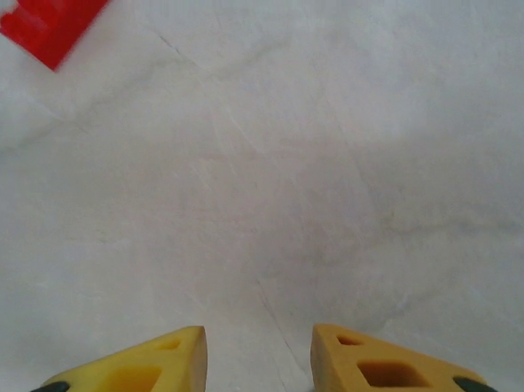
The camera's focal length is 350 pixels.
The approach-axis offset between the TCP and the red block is 0.147 meters.
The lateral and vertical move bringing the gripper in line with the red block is 0.113 meters to the left and 0.080 meters up.
